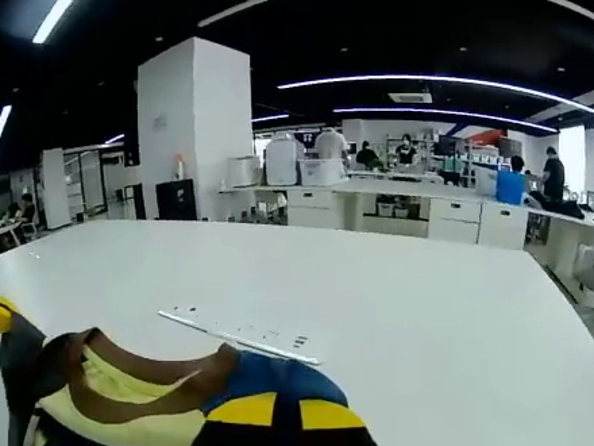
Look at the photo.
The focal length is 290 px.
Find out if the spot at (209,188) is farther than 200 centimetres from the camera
yes
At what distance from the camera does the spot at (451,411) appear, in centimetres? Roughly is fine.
21 centimetres
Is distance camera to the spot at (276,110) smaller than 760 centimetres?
yes
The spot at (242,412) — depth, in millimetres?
85 millimetres
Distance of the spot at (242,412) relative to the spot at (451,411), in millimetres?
247 millimetres
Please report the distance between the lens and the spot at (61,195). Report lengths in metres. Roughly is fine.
4.52 metres
